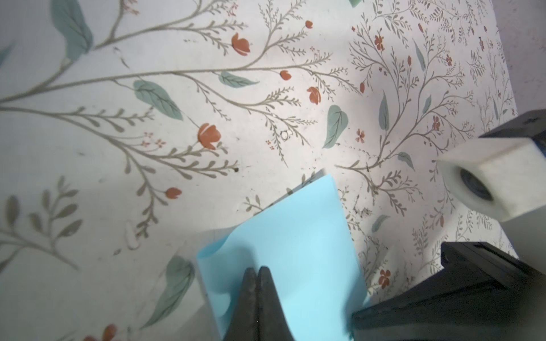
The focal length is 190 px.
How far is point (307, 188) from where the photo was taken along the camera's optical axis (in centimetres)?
11.9

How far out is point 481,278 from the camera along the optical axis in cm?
10.6

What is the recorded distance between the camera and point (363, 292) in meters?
0.133

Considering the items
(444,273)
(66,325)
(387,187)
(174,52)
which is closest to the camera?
(66,325)

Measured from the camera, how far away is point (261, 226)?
103 millimetres

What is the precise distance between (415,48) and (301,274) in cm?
23.6

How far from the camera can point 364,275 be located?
136mm

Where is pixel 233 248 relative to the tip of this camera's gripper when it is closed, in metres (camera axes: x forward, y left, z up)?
(0.001, 0.011, 0.014)

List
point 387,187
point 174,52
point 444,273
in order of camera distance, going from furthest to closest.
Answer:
point 387,187 > point 444,273 > point 174,52

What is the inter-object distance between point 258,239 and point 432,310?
103 millimetres

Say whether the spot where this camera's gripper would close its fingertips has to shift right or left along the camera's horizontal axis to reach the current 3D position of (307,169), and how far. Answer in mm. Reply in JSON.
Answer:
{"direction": "right", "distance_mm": 33}

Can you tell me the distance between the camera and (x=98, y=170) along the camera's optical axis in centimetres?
7.6

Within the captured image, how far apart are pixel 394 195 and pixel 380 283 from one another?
6.6 cm

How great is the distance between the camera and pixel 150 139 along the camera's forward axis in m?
0.085

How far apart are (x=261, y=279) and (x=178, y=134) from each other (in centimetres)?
7.2

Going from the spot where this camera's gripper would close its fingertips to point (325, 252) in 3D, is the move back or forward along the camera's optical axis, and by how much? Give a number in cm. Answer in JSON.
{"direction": "forward", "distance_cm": 2.6}

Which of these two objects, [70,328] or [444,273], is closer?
[70,328]

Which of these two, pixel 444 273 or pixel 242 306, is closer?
pixel 242 306

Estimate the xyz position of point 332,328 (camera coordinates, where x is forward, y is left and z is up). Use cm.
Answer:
(11.9, -4.7, -9.3)

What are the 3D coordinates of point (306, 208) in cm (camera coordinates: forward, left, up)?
(11.7, -3.0, -2.2)

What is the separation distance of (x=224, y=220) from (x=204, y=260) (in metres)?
0.019

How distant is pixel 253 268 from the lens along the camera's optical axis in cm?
8.9

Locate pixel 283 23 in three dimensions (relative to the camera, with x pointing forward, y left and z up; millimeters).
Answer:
(122, -17, 87)

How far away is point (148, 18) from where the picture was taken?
0.290 ft

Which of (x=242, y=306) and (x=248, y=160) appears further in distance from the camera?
(x=248, y=160)

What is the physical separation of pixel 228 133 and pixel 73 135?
0.062 meters

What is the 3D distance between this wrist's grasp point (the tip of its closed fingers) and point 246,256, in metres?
0.011
